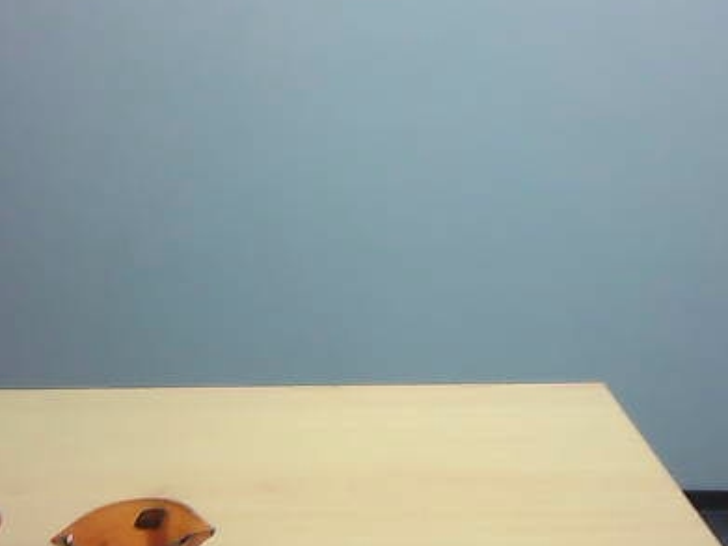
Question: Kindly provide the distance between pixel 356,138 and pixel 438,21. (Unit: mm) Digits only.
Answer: 272

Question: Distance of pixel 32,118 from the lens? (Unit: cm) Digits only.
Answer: 167.6

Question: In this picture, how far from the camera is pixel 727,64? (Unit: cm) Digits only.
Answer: 173.8

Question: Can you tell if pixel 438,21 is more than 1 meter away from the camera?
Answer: yes

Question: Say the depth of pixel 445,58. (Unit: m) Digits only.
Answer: 1.692

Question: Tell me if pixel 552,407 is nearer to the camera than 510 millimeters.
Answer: no

